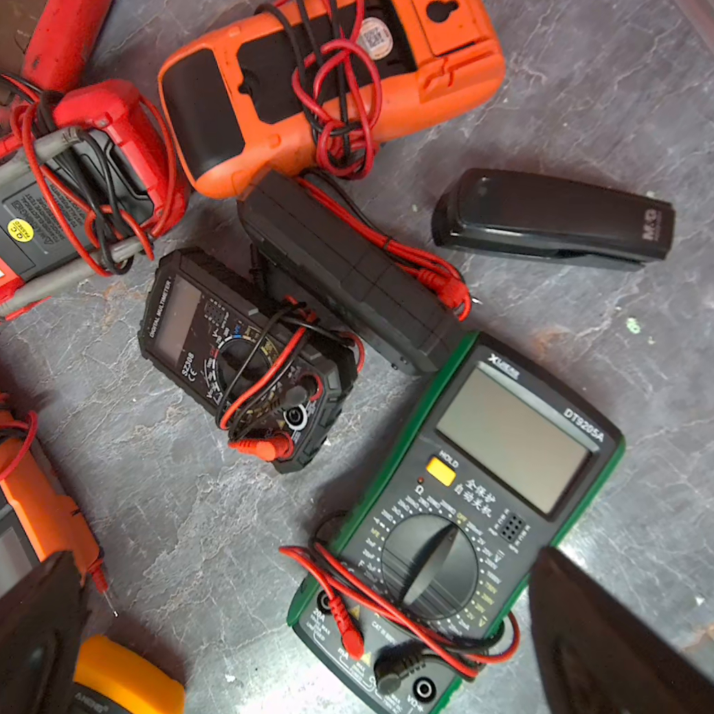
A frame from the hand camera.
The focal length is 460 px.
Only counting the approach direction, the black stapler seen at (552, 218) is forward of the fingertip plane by 0.145 meters.
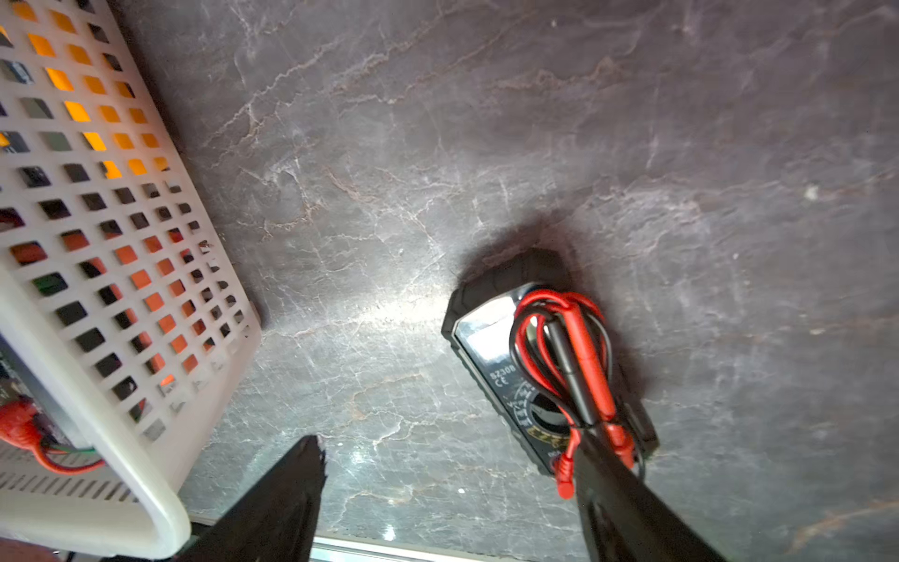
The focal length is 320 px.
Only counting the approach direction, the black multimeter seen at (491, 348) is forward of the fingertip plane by 0.056 meters.
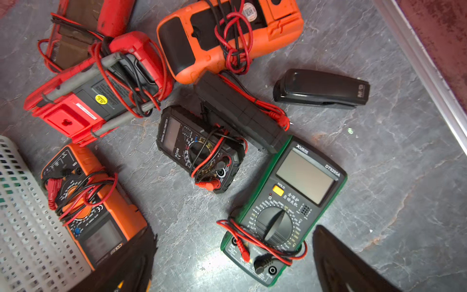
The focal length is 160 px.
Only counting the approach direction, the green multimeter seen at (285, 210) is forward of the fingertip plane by 0.085 meters.
